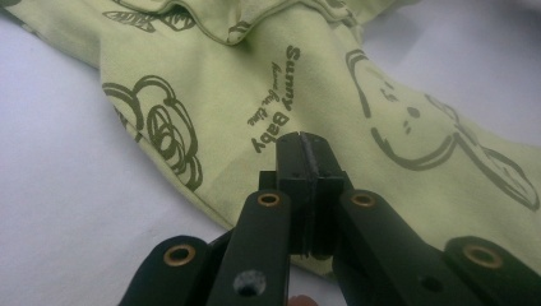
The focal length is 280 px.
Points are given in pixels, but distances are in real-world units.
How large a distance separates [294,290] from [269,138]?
5.4cm

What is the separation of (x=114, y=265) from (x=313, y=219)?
0.064m

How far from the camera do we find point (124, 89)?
101mm

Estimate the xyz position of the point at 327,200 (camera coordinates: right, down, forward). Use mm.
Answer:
(16, 13, 76)

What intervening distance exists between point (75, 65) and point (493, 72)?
236mm

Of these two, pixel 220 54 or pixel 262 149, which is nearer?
pixel 262 149

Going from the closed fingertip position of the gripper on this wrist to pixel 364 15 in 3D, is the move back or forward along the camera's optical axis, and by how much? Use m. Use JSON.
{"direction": "forward", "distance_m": 0.072}

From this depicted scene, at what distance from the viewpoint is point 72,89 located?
0.115m

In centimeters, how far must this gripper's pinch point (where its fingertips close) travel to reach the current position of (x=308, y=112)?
2.1

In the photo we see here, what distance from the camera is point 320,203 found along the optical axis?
0.077 m

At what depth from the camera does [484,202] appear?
10.7 cm

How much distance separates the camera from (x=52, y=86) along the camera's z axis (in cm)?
11.4

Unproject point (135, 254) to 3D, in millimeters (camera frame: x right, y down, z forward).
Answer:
(-44, 33, 90)

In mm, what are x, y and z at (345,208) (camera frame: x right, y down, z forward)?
(18, 13, 67)

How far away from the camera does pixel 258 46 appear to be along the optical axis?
0.430 ft

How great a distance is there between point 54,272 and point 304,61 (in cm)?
12.2

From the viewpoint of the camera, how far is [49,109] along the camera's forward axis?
10.9cm

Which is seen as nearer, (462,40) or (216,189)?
(216,189)

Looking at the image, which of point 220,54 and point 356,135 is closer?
point 356,135

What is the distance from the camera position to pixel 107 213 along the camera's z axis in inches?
3.71

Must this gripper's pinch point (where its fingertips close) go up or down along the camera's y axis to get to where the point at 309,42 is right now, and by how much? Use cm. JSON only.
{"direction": "up", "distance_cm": 5.4}

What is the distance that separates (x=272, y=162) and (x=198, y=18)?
0.294 feet

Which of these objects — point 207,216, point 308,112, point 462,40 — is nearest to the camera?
point 207,216

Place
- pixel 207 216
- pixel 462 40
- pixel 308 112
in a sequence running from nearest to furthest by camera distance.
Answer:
pixel 207 216, pixel 308 112, pixel 462 40

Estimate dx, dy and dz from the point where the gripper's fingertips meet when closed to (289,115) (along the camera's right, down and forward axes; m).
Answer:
(-0.002, -0.018, 0.008)

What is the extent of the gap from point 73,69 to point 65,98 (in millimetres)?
17

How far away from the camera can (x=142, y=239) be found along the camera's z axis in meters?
0.092
